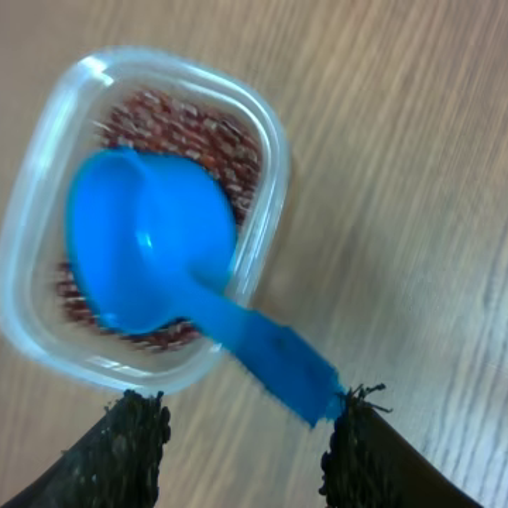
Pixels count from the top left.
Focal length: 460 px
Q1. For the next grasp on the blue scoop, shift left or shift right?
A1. Left.

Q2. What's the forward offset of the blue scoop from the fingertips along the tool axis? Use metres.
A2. About 0.108 m.

